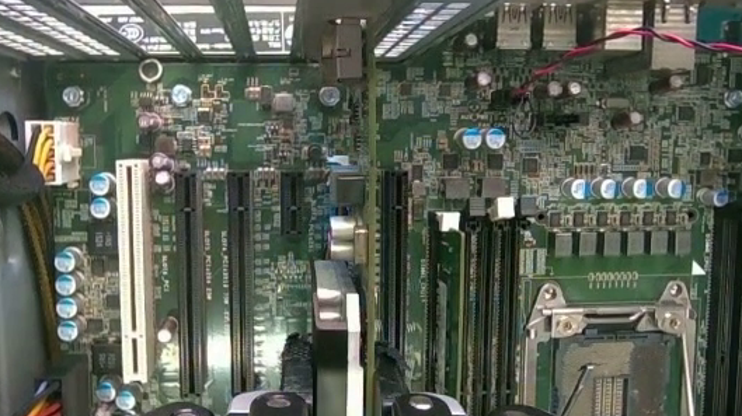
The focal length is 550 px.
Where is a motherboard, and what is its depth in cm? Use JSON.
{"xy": [539, 237], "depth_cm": 23.0}
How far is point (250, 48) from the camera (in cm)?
19.6
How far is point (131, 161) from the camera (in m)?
0.208
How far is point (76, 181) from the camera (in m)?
0.215
